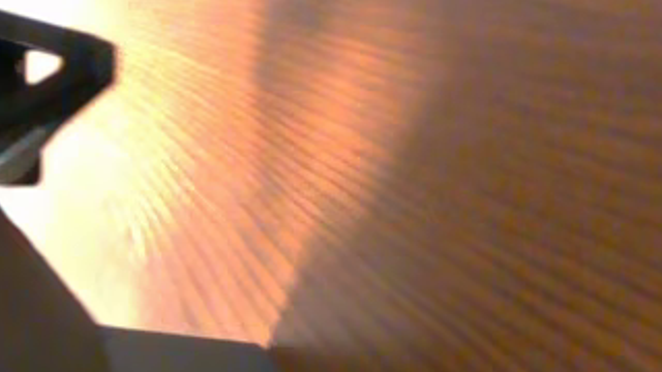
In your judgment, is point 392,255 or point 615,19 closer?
point 615,19

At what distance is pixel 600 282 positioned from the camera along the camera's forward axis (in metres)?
0.180

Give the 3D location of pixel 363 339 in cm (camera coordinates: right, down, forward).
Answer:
(1.1, 5.7, 25.2)

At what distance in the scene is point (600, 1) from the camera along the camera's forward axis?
7.68 inches

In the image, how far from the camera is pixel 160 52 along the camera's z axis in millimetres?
502

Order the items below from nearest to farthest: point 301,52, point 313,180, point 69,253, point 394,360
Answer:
point 394,360 < point 313,180 < point 301,52 < point 69,253

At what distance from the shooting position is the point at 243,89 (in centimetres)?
36.9

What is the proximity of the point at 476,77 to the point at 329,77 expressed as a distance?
0.284 feet

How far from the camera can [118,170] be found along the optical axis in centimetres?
54.0

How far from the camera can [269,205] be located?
0.323m

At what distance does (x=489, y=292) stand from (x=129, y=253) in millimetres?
339

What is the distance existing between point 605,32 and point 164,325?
0.995 feet

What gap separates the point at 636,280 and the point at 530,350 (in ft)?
0.115

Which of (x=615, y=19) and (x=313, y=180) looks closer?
(x=615, y=19)

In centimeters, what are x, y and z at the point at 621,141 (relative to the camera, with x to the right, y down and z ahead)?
(7.2, -1.1, 18.3)

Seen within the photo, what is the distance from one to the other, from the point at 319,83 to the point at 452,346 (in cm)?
13.9

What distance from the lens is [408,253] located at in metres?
0.240

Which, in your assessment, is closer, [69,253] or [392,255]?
[392,255]

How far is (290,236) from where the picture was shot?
11.97 inches

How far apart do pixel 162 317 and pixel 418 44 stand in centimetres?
24.8

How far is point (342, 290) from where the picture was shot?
26.6cm

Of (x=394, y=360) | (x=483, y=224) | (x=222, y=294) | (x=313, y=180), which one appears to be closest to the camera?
(x=483, y=224)

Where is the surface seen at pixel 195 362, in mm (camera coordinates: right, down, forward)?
(-56, 73, 270)
